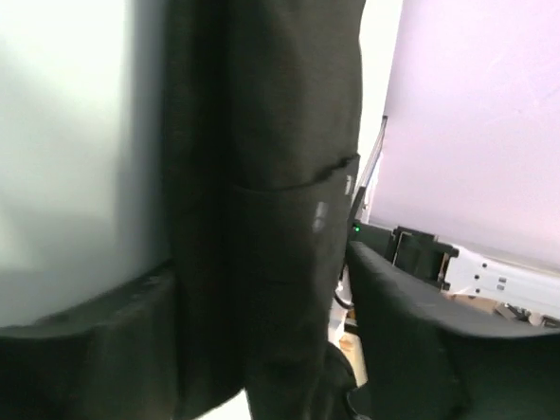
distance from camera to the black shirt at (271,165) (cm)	11
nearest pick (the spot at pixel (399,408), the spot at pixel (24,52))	spot at pixel (24,52)
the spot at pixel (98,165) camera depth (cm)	9
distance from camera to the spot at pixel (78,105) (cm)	8
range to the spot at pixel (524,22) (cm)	57
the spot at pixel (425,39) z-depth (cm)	63
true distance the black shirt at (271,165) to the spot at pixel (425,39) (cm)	64
